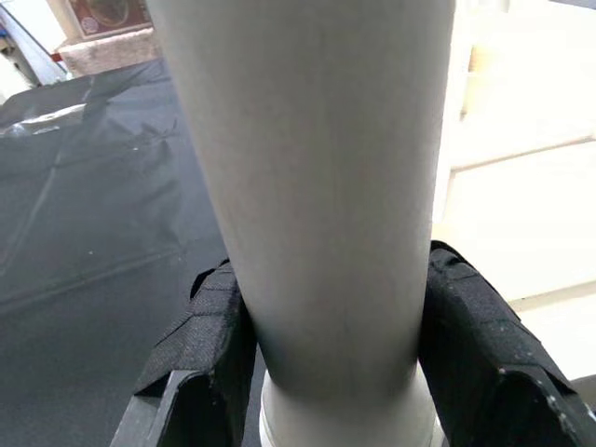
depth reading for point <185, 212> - 33.8 centimeters
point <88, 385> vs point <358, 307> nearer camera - point <358, 307>
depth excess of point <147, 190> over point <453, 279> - 30.5 centimeters
